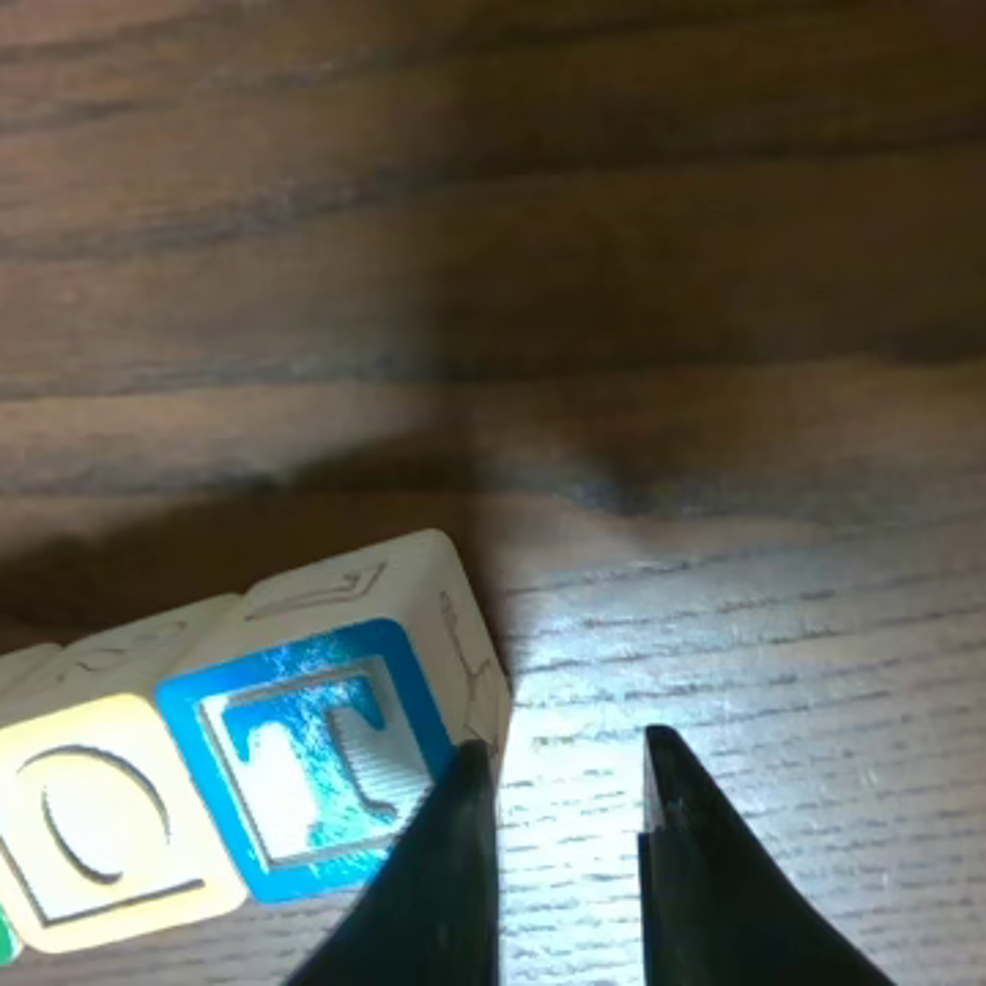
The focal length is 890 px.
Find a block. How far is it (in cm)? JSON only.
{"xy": [340, 680], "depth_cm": 9.5}
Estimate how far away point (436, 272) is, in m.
0.114
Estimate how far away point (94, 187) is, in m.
0.113
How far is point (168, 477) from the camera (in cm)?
12.3
